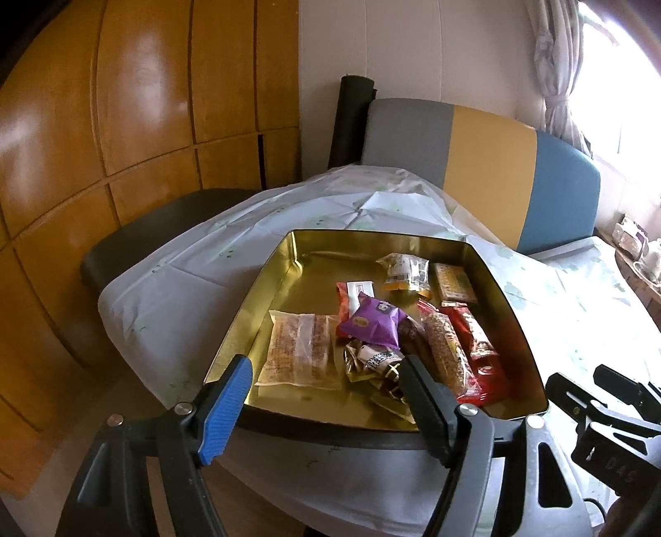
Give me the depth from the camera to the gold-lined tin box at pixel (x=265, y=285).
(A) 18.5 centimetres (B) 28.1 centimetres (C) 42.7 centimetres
(B) 28.1 centimetres
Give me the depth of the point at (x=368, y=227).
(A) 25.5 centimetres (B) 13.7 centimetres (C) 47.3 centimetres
(C) 47.3 centimetres
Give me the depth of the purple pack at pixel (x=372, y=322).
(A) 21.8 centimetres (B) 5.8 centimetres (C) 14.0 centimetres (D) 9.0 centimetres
(A) 21.8 centimetres
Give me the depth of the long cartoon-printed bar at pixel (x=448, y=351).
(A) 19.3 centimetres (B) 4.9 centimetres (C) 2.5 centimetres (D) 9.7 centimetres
(A) 19.3 centimetres
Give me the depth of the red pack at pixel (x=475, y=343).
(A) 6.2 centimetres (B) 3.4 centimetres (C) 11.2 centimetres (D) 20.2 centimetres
(D) 20.2 centimetres
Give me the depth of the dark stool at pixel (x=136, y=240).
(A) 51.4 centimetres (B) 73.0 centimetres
(A) 51.4 centimetres
